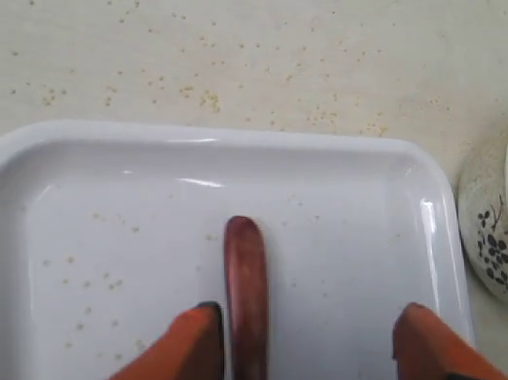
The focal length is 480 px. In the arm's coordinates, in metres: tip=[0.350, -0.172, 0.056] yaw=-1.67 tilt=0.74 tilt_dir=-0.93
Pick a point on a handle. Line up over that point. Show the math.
Handle: pixel (245, 320)
Where the gripper would land: (229, 317)
Gap right in the image ~ 0.006 m
Gap up in the image ~ -0.001 m
Image right, in the arm's axes = (cos(yaw), sin(yaw)) = (cos(-1.67), sin(-1.67)) = (-0.099, -0.995)
Image up, in the arm's axes = (-sin(yaw), cos(yaw)) = (0.995, -0.099)
Move = gap right * image right + gap up * image up = 0.006 * (-0.099, -0.995) + (-0.001) * (0.995, -0.099) = (-0.002, -0.006) m
New position = tip + move = (0.350, -0.172) + (-0.002, -0.006) = (0.348, -0.178) m
Length of the move = sqrt((-0.002)**2 + (-0.006)**2) = 0.006 m
Already lined up (within 0.02 m)? 0.006 < 0.02, so yes
